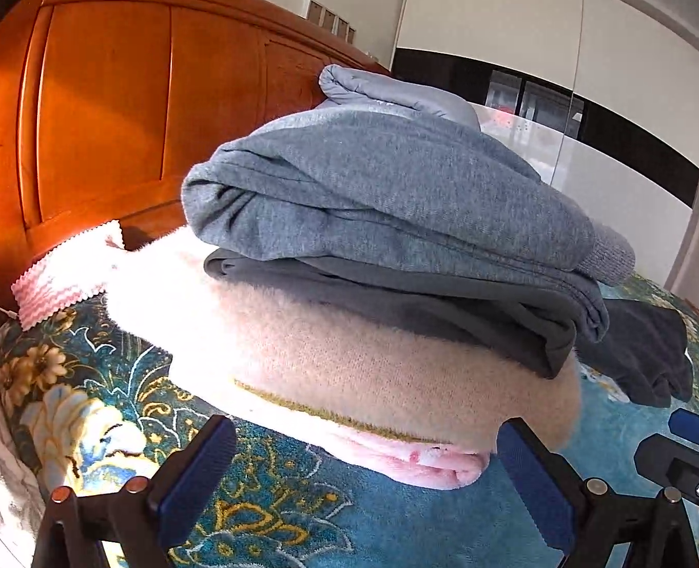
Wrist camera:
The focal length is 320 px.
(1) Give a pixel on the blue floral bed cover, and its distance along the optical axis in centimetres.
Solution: (x=410, y=538), 16.5 centimetres
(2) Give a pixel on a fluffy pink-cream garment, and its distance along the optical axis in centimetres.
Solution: (x=358, y=374), 14.9 centimetres
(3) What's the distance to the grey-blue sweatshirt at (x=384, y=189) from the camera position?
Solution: 14.3 centimetres.
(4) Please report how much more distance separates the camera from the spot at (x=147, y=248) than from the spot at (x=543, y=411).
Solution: 7.4 centimetres.
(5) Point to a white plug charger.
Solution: Not in view.
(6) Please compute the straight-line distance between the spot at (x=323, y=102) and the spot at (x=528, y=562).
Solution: 106.8 centimetres.
